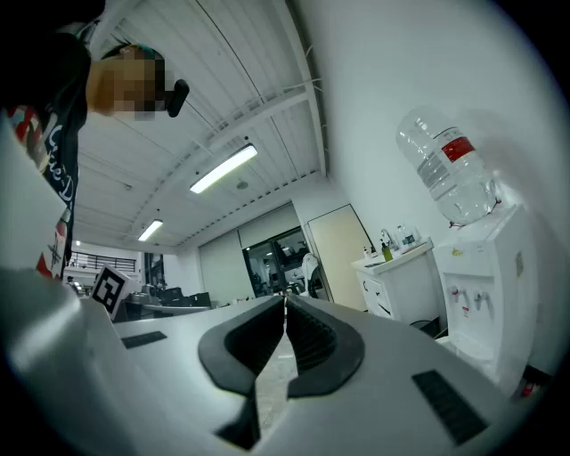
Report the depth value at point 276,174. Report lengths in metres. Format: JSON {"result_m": 2.77}
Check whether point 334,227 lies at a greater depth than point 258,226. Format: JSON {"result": false}
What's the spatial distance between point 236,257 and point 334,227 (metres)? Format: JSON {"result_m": 2.66}
